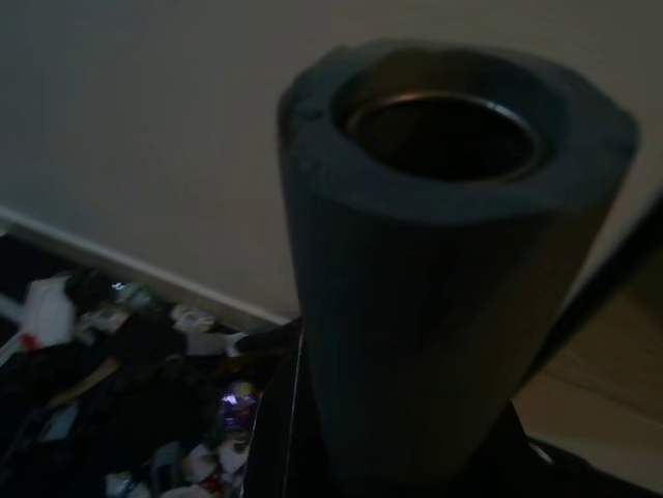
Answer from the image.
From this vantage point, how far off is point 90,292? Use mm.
924
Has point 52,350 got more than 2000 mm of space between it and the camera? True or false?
False.
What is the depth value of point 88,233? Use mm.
942
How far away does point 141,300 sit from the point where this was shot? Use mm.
939
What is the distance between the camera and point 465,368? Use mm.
45
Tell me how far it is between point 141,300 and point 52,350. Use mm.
193
